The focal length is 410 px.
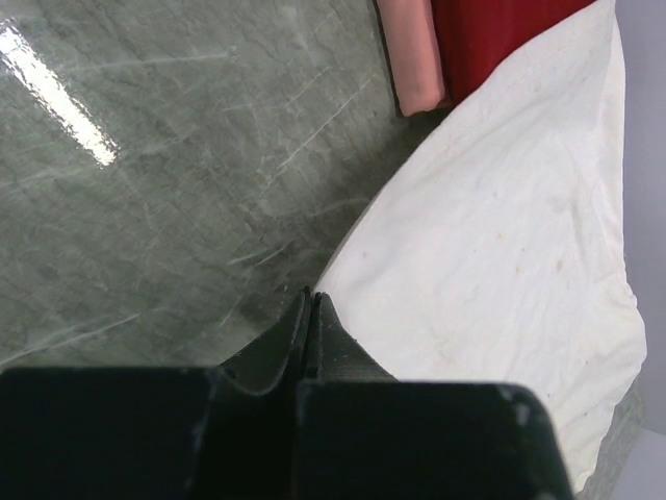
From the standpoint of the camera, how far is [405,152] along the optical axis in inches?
10.90

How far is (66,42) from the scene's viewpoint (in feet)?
0.511

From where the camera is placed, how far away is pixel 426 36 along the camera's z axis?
0.231 metres

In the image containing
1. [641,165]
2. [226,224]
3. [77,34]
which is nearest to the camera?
[77,34]

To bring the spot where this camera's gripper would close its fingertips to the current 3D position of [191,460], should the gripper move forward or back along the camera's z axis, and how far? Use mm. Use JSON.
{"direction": "back", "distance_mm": 116}

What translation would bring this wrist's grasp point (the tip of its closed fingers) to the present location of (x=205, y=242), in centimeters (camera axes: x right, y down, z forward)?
(-5.7, -2.3, 5.4)

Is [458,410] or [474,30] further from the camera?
[474,30]

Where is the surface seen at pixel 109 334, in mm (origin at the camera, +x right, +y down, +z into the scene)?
(-100, 37, 183)

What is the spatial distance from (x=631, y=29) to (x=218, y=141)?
1.477 feet

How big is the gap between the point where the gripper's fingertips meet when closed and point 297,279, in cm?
9.2

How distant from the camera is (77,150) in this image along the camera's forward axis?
6.45 inches

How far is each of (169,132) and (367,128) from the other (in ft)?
0.398

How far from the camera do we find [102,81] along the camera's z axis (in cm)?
16.5

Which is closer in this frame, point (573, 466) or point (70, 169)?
point (70, 169)

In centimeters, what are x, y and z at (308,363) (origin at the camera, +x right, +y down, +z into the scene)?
(-0.5, 2.3, 8.5)

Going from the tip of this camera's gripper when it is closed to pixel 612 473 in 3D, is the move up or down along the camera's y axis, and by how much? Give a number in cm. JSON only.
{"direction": "down", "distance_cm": 39.2}

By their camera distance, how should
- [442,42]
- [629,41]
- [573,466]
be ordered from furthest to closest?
[573,466], [629,41], [442,42]

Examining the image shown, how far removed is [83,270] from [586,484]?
80.8 centimetres

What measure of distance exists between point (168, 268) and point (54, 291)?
46mm

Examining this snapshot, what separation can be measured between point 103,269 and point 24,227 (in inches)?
1.30

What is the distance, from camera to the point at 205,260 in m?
0.205

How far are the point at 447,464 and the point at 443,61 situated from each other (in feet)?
0.827

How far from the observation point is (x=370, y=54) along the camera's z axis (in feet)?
0.804

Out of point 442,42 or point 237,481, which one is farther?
point 442,42

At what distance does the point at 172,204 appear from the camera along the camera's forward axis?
19.0 cm

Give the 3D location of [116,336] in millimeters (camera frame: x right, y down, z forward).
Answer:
(-99, 39, 185)

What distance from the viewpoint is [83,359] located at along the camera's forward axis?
0.585 feet
